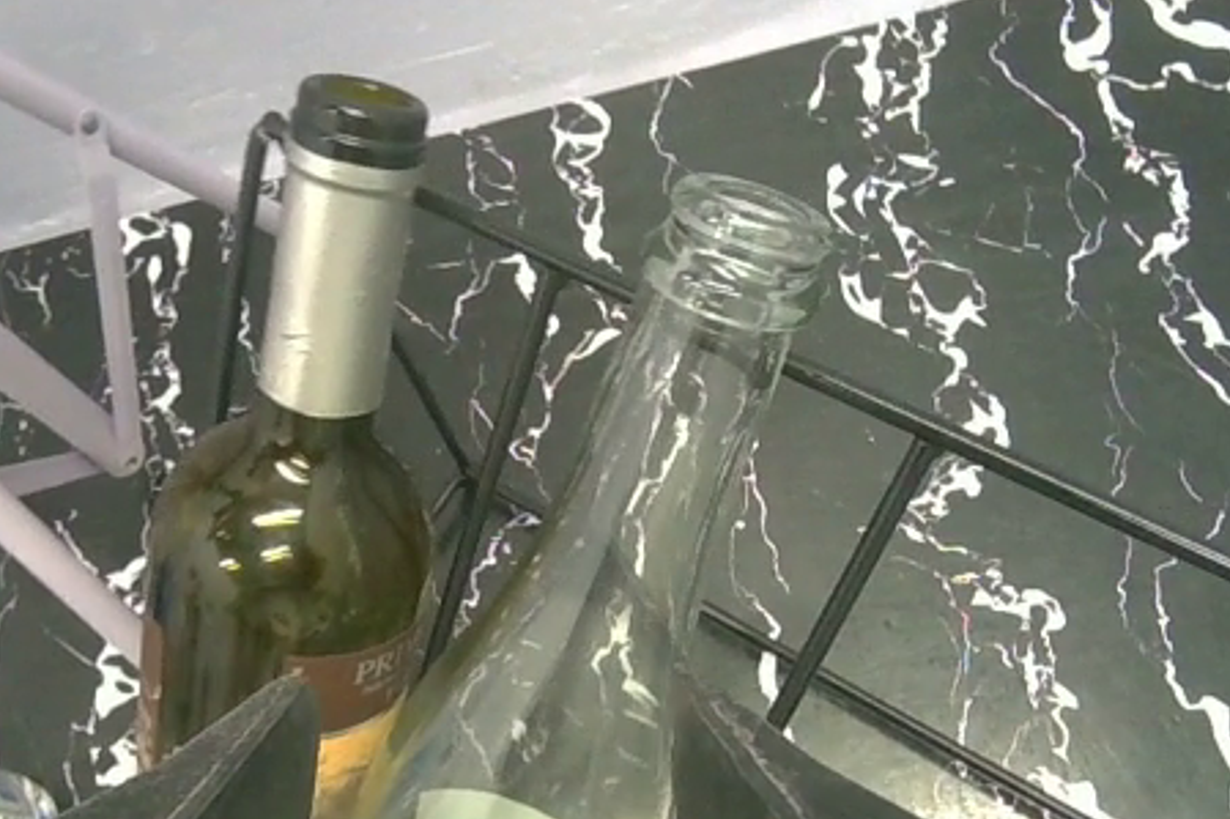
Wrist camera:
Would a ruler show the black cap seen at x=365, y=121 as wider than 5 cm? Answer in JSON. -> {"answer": false}
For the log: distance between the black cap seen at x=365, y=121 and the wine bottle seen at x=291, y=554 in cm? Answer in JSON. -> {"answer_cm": 9.7}
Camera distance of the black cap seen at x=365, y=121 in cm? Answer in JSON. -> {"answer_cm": 21.1}
